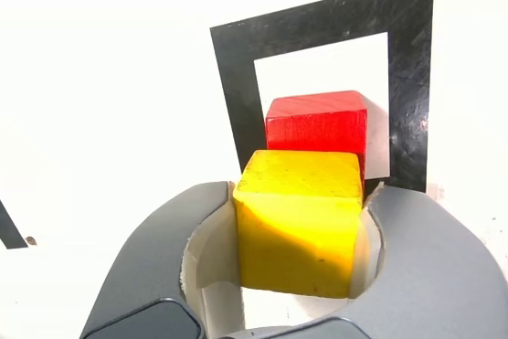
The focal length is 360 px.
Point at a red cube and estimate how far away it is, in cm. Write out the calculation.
Pixel: (326, 121)
Edge pixels: (266, 134), (366, 137)
Apparent span = sqrt((366 - 266)**2 + (137 - 134)**2) = 100 px
True span ~ 3.8 cm
Distance from the camera = focal length * true span / apparent span = 360 * 3.8 / 100 = 13.7 cm
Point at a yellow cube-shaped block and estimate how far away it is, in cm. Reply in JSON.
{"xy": [298, 198], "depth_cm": 10.6}
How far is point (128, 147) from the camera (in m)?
0.205
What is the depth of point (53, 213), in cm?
23.9
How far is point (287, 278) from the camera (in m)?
0.117
